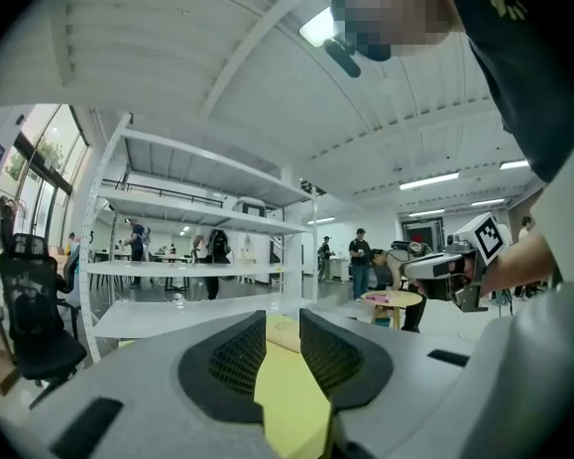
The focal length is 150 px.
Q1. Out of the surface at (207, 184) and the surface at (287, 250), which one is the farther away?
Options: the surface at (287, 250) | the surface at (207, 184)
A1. the surface at (287, 250)

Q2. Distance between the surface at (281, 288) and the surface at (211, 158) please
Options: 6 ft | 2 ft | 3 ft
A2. 6 ft

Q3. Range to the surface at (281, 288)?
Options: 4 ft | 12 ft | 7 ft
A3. 7 ft

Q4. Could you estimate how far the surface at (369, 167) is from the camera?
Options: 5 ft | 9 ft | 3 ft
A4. 9 ft

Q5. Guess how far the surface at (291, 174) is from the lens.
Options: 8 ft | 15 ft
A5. 8 ft

